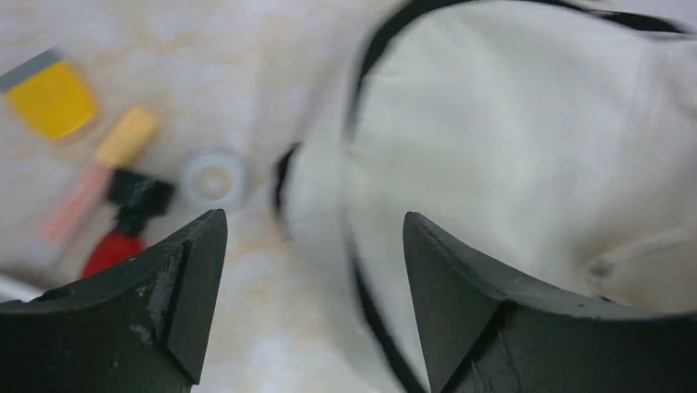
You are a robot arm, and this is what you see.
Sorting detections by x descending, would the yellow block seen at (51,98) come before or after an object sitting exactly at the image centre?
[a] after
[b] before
[a]
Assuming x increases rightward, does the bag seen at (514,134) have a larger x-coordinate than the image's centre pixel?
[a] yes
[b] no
[a]
